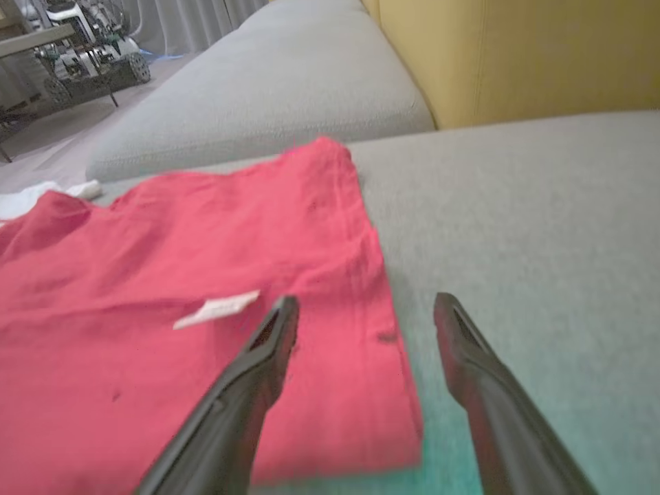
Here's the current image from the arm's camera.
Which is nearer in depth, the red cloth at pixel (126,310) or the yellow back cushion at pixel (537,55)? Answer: red cloth
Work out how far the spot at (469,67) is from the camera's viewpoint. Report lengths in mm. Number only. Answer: 382
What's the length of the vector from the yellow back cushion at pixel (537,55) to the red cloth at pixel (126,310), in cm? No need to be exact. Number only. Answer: 44
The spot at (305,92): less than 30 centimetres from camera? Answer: no
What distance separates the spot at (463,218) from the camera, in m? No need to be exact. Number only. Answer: 0.20
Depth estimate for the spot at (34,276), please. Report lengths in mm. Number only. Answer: 217
